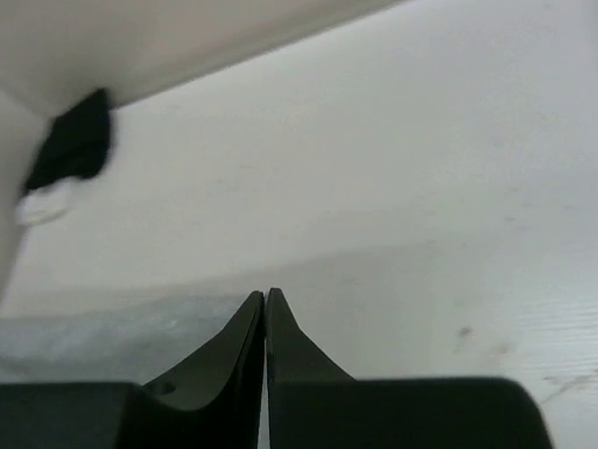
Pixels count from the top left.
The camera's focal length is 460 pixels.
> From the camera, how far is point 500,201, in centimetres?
42.2 cm
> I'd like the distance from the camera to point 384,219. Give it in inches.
18.4 in
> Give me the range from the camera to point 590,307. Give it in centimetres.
35.3 cm
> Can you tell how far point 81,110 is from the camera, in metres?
0.816 m
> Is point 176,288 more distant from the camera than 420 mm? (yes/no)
yes
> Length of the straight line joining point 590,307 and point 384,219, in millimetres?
191 mm
